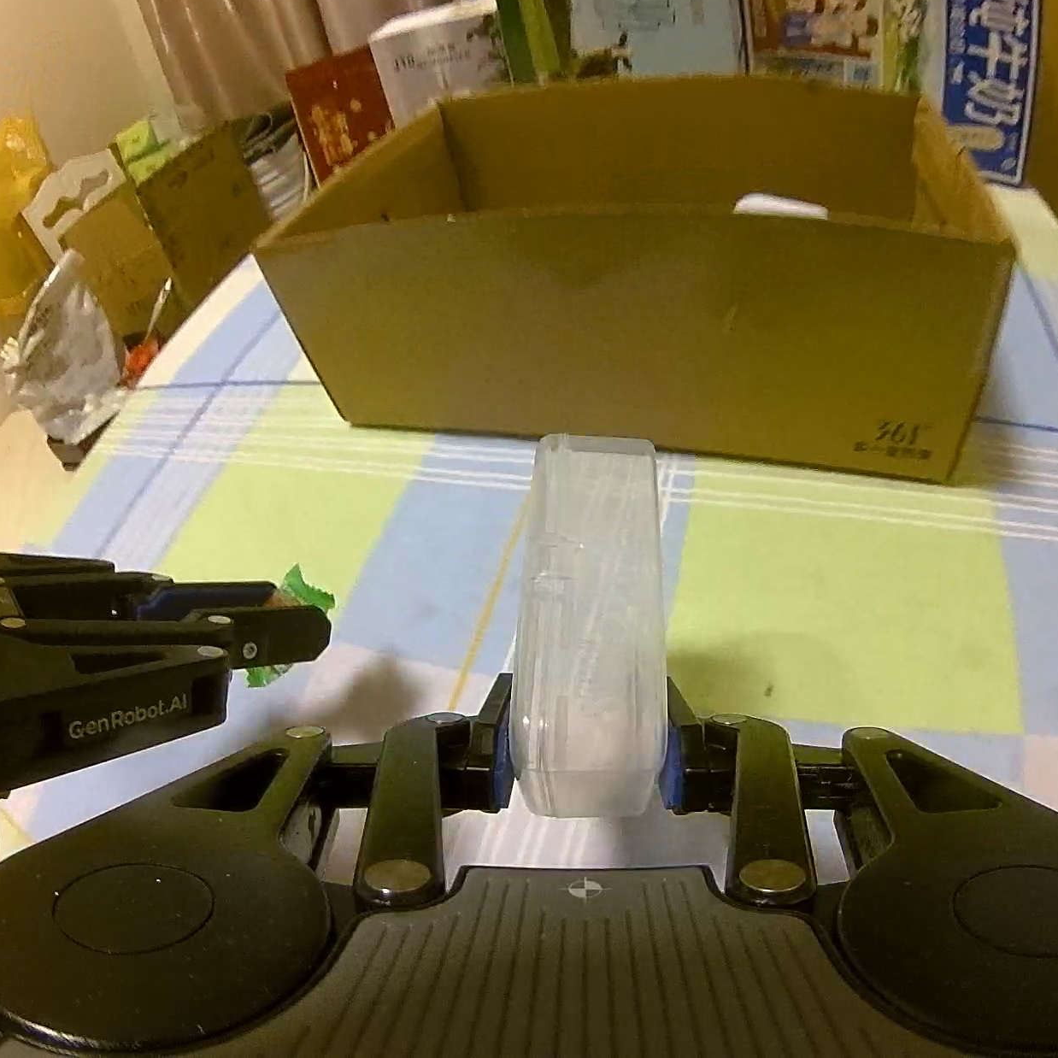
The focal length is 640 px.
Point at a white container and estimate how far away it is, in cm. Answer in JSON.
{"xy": [587, 716], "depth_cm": 10.8}
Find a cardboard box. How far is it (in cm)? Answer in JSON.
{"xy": [535, 261], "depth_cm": 23.7}
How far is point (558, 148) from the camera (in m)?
0.39
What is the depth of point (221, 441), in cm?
38.8
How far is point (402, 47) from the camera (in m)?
0.46
